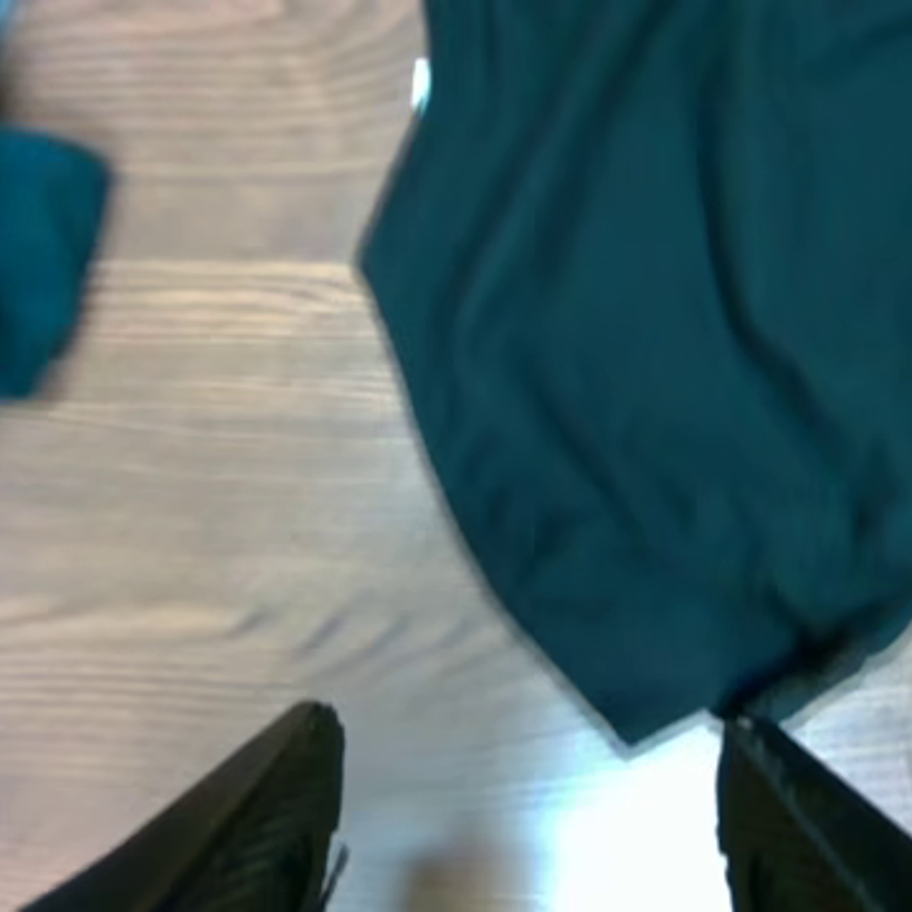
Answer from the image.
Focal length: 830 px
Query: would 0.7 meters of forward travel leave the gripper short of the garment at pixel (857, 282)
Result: Nope
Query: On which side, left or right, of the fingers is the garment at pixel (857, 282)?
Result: Confirmed: right.
